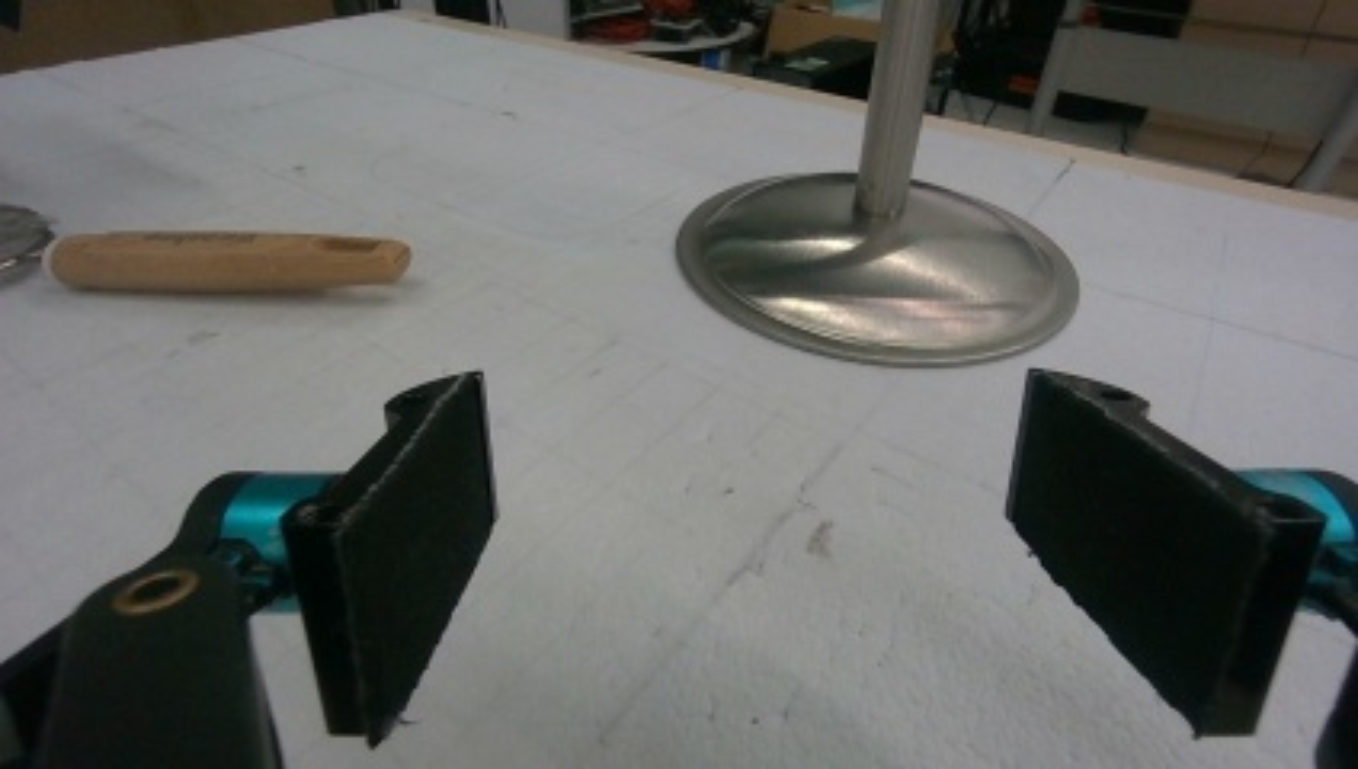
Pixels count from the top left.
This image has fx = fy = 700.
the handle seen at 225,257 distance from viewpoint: 22.7 centimetres
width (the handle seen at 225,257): 2.0 centimetres
